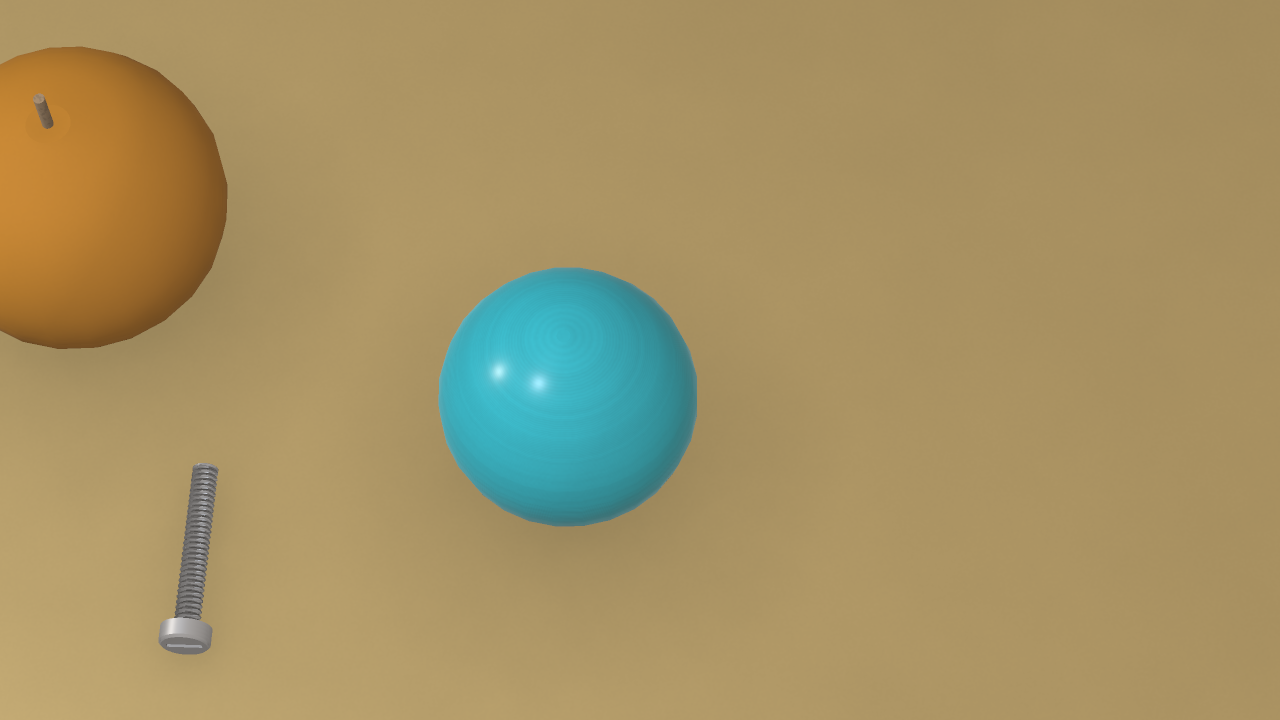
point (207, 400) depth (from camera) (inches): 26.8
line length the bolt near (193, 569) to the ball near (568, 397) (inches): 3.8
point (211, 521) range from camera (inches): 26.0
distance point (673, 418) to point (115, 59) (inches): 5.9
depth reading for point (49, 617) (inches): 25.8
lens-to-ball near (568, 397) distance (inches): 24.4
